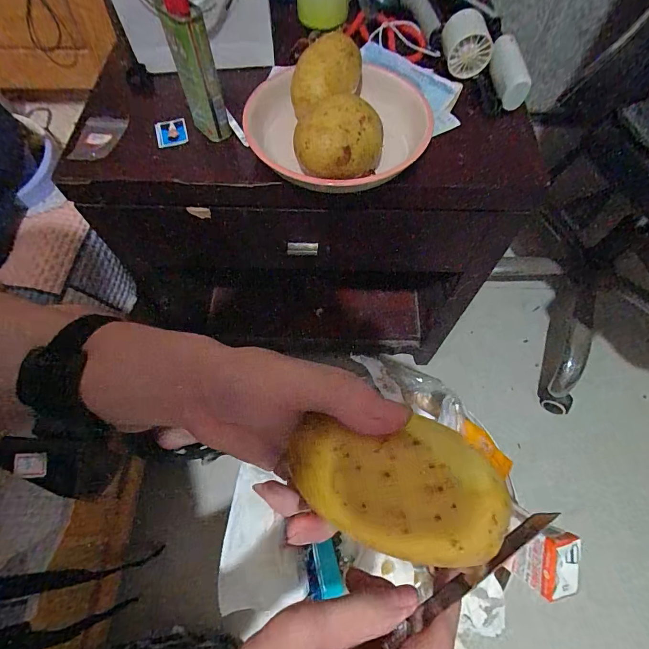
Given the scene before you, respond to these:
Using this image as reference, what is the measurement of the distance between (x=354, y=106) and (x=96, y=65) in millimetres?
524

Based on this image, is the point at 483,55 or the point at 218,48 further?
the point at 218,48

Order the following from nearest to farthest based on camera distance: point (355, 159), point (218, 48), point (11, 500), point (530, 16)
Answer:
point (355, 159)
point (11, 500)
point (218, 48)
point (530, 16)

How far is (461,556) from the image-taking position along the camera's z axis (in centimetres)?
13.8

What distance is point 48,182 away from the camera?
559 millimetres

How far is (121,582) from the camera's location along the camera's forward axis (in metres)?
0.595

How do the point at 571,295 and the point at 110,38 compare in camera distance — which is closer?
the point at 110,38

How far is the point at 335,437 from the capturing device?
0.163 meters

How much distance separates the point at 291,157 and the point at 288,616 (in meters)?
0.452

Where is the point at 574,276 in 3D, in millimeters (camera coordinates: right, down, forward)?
(572, -110, 863)

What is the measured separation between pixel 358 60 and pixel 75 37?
48.6cm

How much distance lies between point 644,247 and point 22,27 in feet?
3.918

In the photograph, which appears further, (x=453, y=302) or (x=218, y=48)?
(x=453, y=302)

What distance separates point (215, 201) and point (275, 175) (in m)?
0.087

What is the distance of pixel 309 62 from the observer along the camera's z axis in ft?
1.296

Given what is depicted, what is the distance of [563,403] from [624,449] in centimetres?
16.4

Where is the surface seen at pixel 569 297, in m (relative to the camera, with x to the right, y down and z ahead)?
(0.585, -0.066, 0.898)

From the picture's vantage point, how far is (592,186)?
27.92 inches

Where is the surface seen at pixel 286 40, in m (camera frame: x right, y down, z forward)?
(-0.062, -0.471, 0.625)

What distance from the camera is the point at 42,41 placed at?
0.606 meters

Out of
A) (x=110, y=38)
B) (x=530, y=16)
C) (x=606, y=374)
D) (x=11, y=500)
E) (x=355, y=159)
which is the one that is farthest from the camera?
(x=606, y=374)

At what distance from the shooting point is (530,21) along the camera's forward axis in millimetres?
683

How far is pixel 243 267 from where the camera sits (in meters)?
0.562
